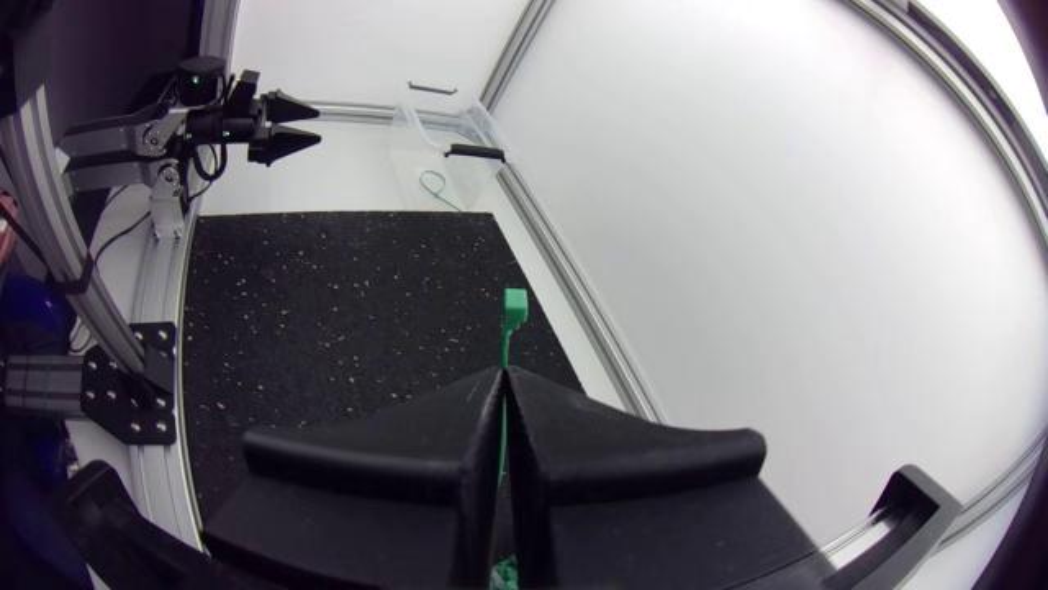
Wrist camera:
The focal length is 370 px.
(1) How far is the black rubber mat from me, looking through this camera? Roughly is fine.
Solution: 476 mm
